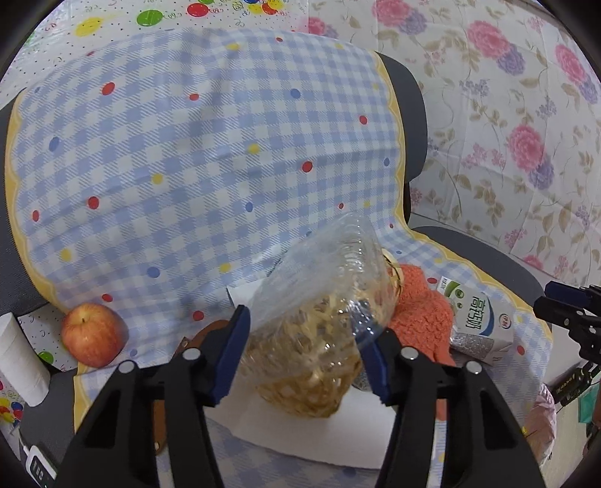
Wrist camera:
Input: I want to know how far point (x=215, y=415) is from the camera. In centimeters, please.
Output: From where the picture was taken, point (x=215, y=415) is about 14.3 cm away.
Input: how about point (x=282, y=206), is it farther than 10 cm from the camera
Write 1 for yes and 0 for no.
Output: 1
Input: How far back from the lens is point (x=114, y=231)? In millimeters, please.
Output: Seen from the camera, point (x=114, y=231) lies at a depth of 169 mm.
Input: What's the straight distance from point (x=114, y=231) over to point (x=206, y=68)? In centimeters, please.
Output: Measured point to point, point (x=114, y=231) and point (x=206, y=68) are 19.0 cm apart.
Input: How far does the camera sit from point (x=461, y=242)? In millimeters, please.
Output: The z-distance from the camera to point (x=461, y=242) is 356 mm.
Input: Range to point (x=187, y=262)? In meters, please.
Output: Point (x=187, y=262) sits 0.235 m from the camera.
